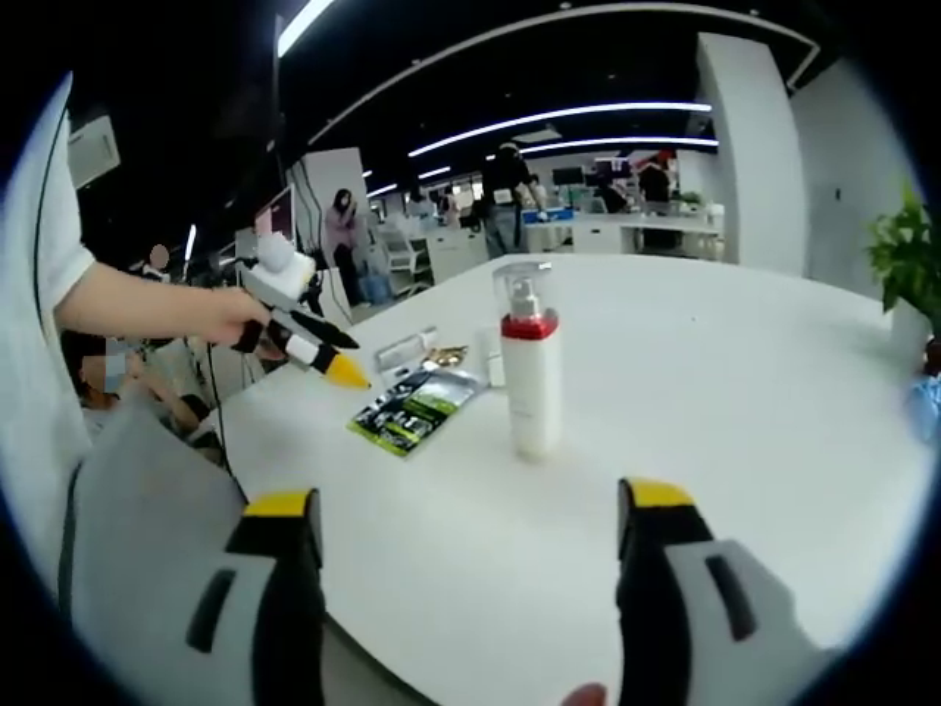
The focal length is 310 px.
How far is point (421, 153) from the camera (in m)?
4.714
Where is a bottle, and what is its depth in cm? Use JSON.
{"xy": [531, 339], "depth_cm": 21.0}
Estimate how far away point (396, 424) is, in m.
0.339
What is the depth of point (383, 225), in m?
3.384
